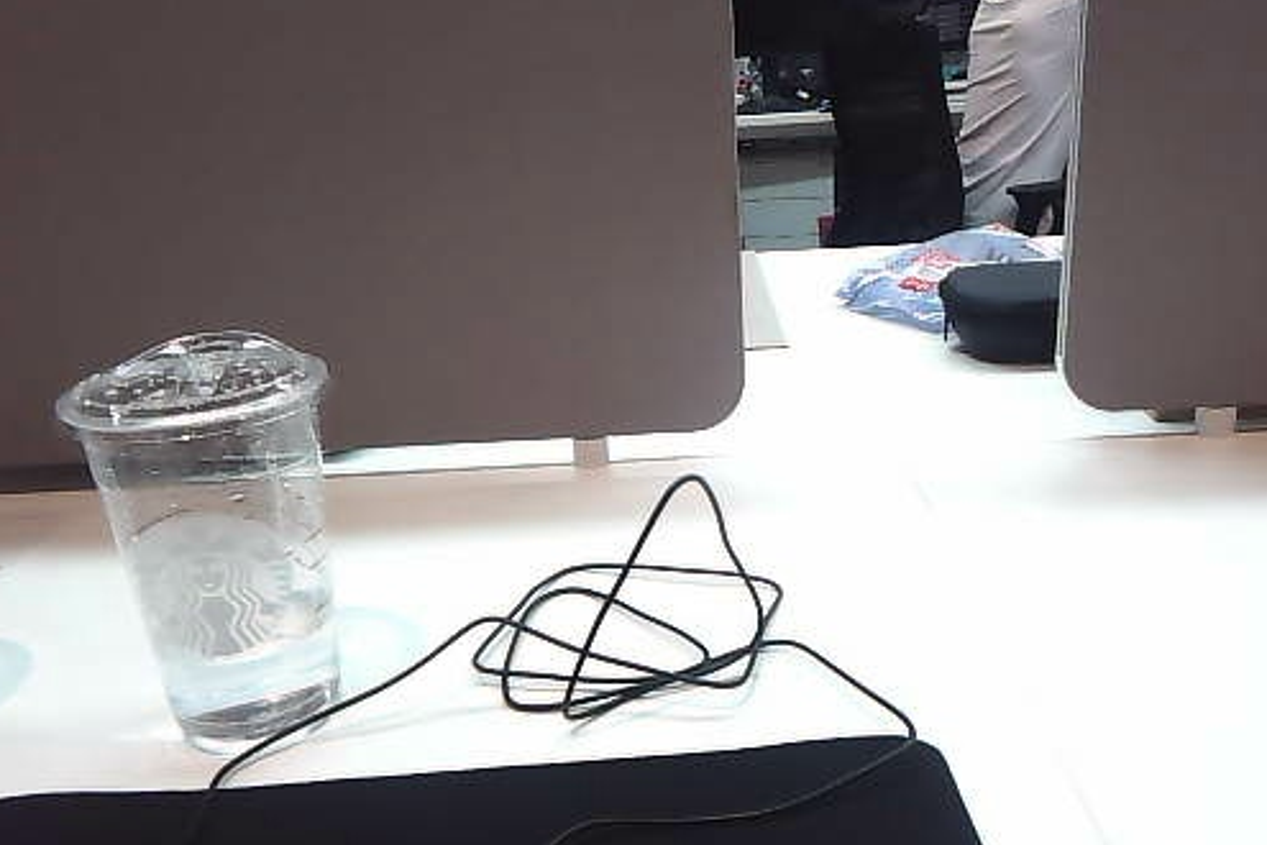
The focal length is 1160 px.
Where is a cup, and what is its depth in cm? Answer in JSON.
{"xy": [198, 436], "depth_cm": 41.7}
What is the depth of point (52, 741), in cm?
48.1
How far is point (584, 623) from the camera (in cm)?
55.4
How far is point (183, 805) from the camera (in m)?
0.427
